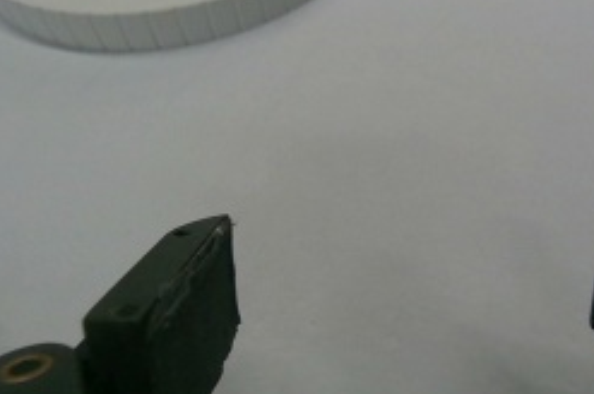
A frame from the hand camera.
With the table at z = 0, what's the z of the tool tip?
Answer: I'd estimate 27 millimeters.
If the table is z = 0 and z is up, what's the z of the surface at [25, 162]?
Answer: It's 0 millimeters up.
